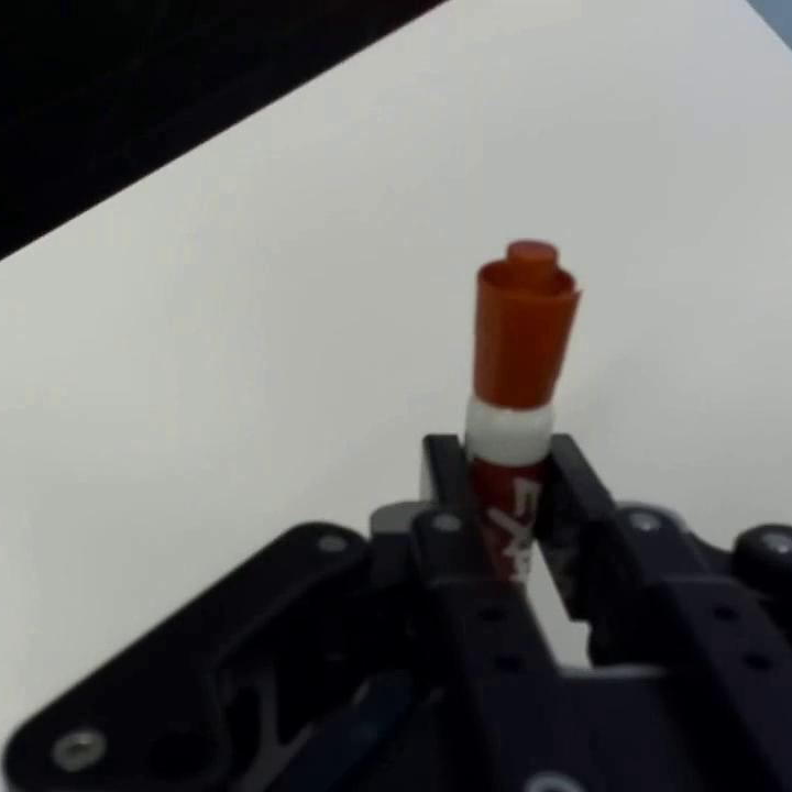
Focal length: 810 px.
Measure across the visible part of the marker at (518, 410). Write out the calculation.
True size ~ 1.6 cm
Edges: (468, 406), (552, 413)
Size in pixels = sqrt((552 - 468)**2 + (413 - 406)**2) = 84 px
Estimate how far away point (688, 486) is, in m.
0.342
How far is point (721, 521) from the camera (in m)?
0.341
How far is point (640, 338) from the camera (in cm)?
35.7
